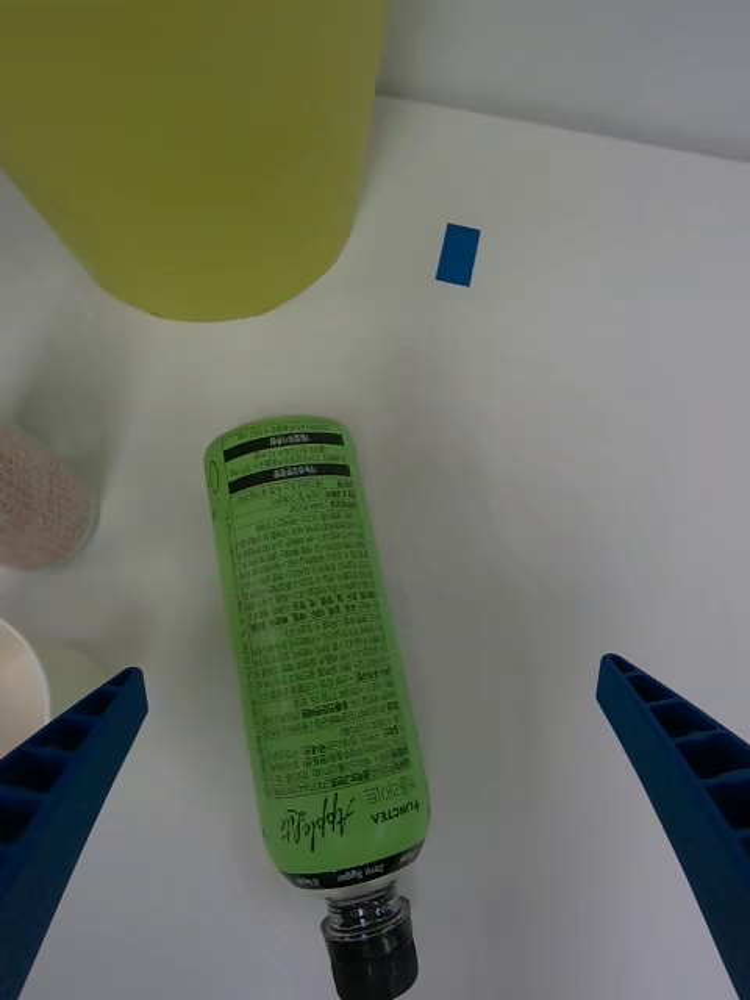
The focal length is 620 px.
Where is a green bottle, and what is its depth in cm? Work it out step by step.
Pixel: (314, 639)
Endpoints: (246, 724), (408, 695)
Apparent size = √((408 - 246)² + (724 - 695)²) = 165 px
True size ≈ 5.9 cm
Distance from the camera = focal length · true size / apparent size = 620 · 5.9 / 165 = 22.2 cm
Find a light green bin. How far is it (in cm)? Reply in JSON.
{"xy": [188, 147], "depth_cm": 20.1}
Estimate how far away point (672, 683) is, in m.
0.279
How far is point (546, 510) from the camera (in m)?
0.298
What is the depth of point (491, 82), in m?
0.348
